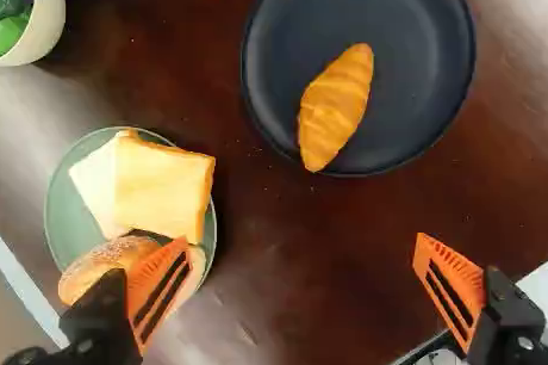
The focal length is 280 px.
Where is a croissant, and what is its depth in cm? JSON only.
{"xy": [335, 106], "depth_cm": 29.0}
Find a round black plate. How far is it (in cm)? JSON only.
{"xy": [422, 22], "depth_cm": 30.8}
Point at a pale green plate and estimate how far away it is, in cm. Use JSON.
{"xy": [58, 204], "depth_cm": 39.3}
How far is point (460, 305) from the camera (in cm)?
12.9
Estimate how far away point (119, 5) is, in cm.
36.7
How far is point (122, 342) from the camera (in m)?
0.111
